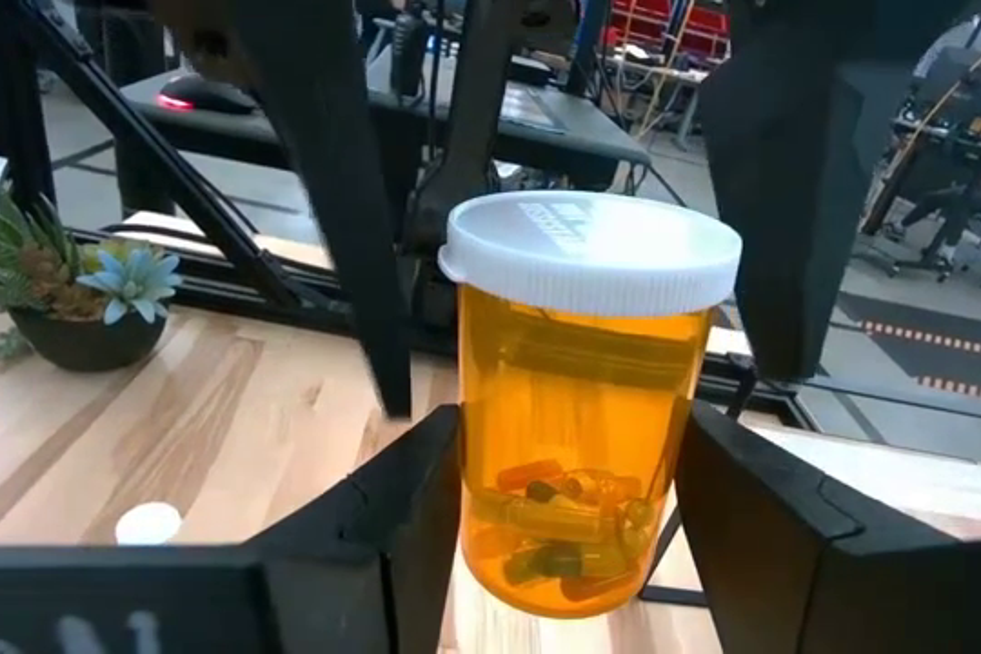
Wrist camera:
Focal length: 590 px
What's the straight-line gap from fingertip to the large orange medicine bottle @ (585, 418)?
Distance is 23mm.
